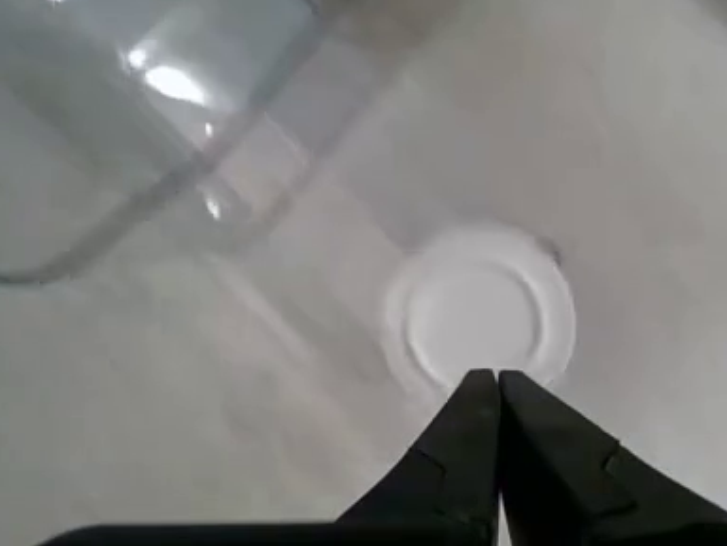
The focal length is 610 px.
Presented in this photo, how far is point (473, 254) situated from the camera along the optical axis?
0.14 metres

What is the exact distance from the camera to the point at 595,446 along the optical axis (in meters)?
0.07

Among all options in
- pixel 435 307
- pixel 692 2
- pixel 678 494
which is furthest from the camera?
pixel 692 2

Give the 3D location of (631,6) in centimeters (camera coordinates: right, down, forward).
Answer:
(10.6, -10.6, 23.3)

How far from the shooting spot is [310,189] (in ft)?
0.86

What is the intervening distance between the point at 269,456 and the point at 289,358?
0.04m

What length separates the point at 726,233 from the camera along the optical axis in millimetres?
224

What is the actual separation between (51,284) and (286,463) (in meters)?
0.13

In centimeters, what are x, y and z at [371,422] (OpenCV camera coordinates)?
(0.4, 6.2, 25.4)

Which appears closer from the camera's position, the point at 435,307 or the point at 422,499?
the point at 422,499

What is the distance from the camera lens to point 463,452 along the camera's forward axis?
2.80 inches

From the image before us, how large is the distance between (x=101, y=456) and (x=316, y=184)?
0.496 ft

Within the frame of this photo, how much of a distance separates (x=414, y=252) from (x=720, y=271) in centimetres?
12.2

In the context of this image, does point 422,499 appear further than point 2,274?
No

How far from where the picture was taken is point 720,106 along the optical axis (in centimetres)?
22.5

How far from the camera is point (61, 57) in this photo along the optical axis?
0.29 m

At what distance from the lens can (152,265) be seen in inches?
10.84

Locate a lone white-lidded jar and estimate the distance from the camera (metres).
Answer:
(480, 314), 0.139 metres
